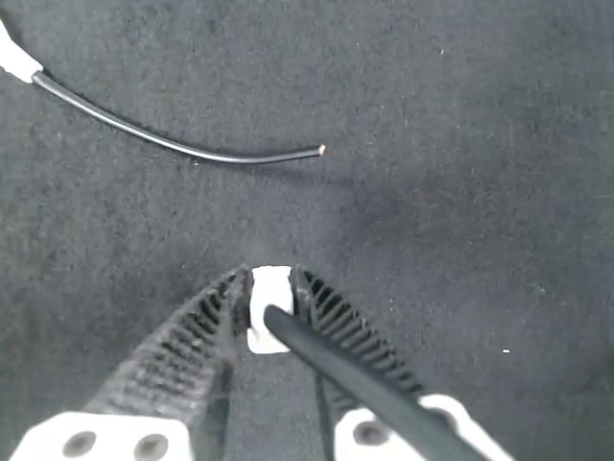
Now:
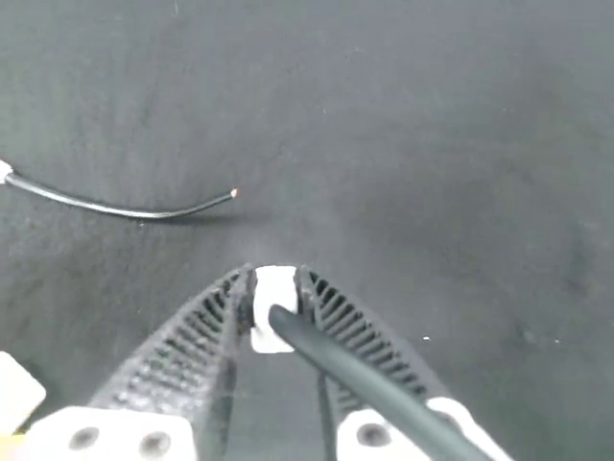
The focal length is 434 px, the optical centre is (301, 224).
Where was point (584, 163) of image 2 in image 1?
out of view
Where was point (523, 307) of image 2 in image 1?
out of view
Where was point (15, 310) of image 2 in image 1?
[40, 242]
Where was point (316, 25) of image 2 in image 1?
out of view
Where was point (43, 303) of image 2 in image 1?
[73, 238]
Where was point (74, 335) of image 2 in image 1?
[107, 281]
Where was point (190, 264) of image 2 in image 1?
[248, 220]
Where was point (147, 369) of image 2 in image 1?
on the gripper
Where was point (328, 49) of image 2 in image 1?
out of view
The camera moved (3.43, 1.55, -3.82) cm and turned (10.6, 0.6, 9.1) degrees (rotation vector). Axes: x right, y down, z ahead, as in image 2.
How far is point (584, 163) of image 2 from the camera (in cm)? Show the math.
Match in image 1: out of view, so can't triangulate
Estimated depth ≈ 22.9 cm
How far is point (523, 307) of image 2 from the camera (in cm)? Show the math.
Match in image 1: out of view, so can't triangulate
Estimated depth ≈ 21.5 cm
